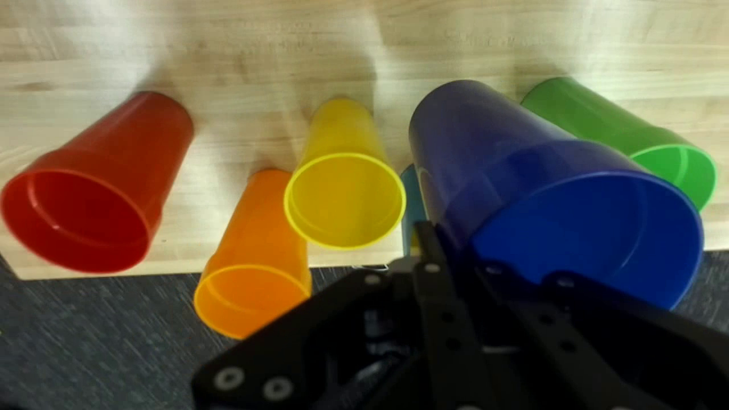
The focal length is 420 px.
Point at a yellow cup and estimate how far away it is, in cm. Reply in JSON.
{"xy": [342, 194], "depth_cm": 35.9}
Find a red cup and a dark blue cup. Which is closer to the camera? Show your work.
Red cup: pixel (109, 182), depth ≈ 26.6 cm
Dark blue cup: pixel (484, 134), depth ≈ 17.3 cm
Depths: 17.3 < 26.6
Closer to the camera: dark blue cup
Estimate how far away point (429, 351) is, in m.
0.085
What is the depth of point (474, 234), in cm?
13.6
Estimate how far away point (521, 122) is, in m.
0.175
